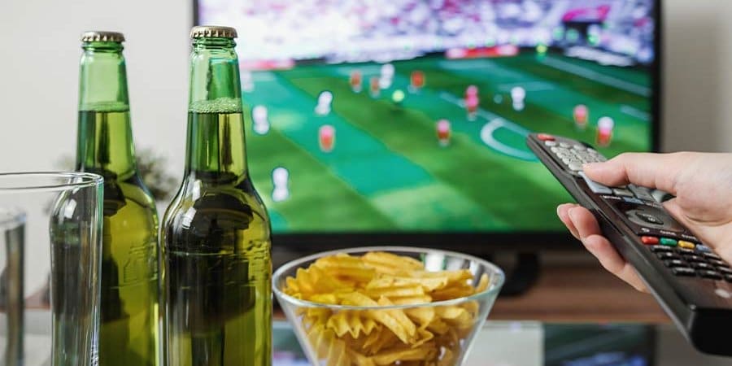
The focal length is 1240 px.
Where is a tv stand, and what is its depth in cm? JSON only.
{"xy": [521, 274], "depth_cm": 162.1}
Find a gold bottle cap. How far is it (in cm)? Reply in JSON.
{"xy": [212, 32], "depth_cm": 89.4}
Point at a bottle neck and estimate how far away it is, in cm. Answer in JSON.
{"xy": [215, 113], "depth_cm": 90.6}
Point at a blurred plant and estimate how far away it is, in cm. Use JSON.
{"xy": [145, 172], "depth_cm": 159.1}
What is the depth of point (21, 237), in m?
0.827
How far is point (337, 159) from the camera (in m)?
1.613
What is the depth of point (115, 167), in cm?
92.2
